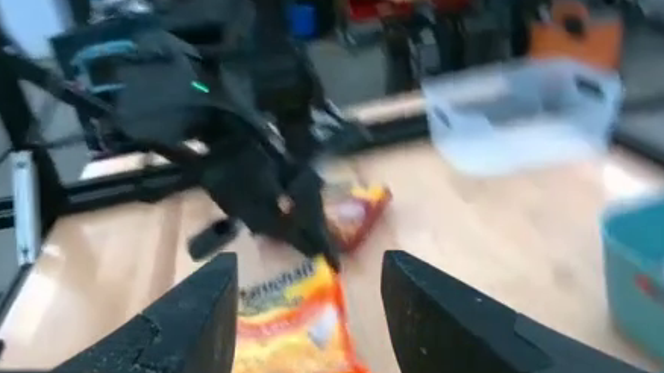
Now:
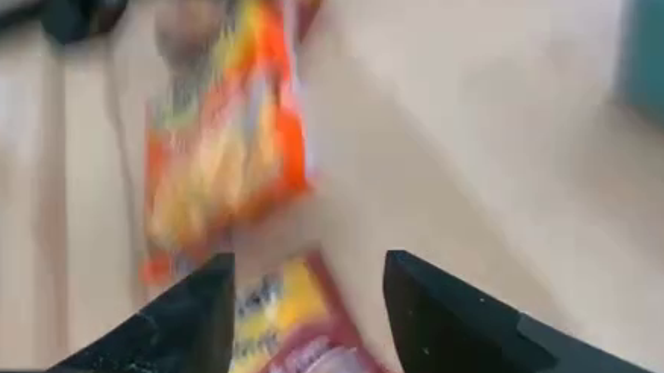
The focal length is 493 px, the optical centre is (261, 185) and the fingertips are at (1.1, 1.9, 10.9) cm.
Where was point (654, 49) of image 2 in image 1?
[628, 291]
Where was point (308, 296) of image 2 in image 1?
out of view
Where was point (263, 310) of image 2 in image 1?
out of view
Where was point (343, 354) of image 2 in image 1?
out of view
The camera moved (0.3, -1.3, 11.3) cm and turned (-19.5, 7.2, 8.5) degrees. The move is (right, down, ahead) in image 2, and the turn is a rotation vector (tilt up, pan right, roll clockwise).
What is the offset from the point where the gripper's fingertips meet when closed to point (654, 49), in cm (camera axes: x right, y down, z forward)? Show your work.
Same point in image 1: (628, 291)
Lens distortion: small
Corrected for the turn = (628, 291) rotated by (19.5, -7.2, -8.5) degrees = (539, 73)
Shift in x = 539 − 654 = -115 px
Pixels from centre = 539 − 261 = 278 px
Depth = (focal length × move right − pixels from centre × move ahead) / shift = (493 × 0.3 − 278 × 11.3) / (-115) = (147.9 − 3141.4) / (-115) = -2993.5 / (-115) = 26.0 cm
Right of the camera ≈ 21.0 cm
Down from the camera ≈ -7.3 cm
Offset = (right, down, depth) − fingertips = (21.0, -7.3, 26.0) − (1.1, 1.9, 10.9) = (19.9, -9.2, 15.1) cm
Between the fingers? no
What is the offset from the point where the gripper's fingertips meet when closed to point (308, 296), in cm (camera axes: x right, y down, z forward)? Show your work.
Same point in image 1: out of view, so can't triangulate
Estimated depth ≈ 21.4 cm
Right of the camera = (x − centre x) × depth / focal length = (308 − 261) × 21.4 / 493 = 2.0 cm
Down from the camera = (y − centre y) × depth / focal length = (296 − 185) × 21.4 / 493 = 4.8 cm
Offset = (right, down, depth) − fingertips = (2.0, 4.8, 21.4) − (1.1, 1.9, 10.9) = (0.9, 2.9, 10.5) cm
Between the fingers? no
